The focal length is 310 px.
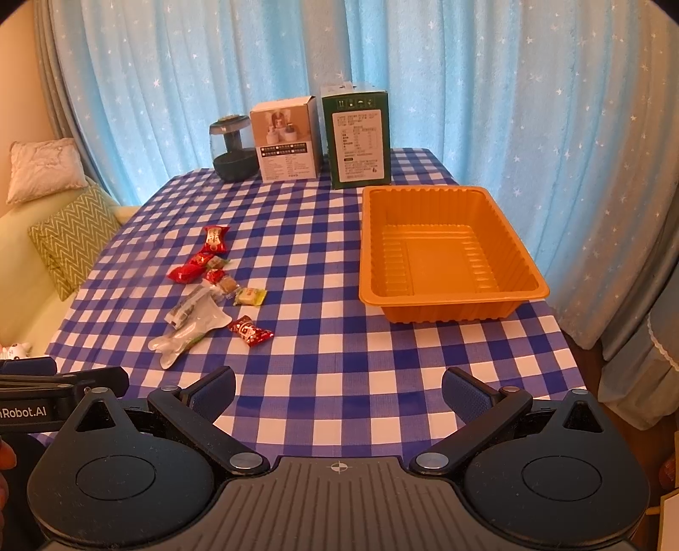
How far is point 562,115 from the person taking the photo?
0.618 metres

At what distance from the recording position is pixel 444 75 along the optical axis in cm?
67.1

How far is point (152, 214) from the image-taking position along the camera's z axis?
67.9cm

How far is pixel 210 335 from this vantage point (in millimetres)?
390

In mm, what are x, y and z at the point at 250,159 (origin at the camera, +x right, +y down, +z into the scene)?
(-221, -336, 726)

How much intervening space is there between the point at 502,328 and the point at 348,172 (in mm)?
436

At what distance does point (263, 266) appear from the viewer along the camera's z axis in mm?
482

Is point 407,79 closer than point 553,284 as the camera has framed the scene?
Yes

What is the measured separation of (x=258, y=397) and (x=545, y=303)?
1.256 feet

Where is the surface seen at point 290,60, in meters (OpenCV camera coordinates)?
(-0.150, -0.731, 0.795)

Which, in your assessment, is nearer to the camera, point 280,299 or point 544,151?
point 280,299

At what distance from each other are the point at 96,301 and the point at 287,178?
1.643 ft

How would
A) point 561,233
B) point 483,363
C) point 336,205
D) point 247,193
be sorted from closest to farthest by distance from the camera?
point 483,363 < point 336,205 < point 247,193 < point 561,233

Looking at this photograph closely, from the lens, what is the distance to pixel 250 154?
0.731m

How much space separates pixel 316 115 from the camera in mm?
659

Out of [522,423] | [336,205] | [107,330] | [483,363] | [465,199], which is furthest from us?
[336,205]

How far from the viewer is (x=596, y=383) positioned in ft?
3.228

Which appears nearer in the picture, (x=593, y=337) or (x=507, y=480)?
(x=507, y=480)

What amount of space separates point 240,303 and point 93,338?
0.876 feet

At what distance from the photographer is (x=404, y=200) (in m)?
0.506

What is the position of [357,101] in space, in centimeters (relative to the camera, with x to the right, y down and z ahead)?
(3.6, -36.1, 52.0)

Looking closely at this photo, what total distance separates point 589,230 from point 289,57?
1.188 meters
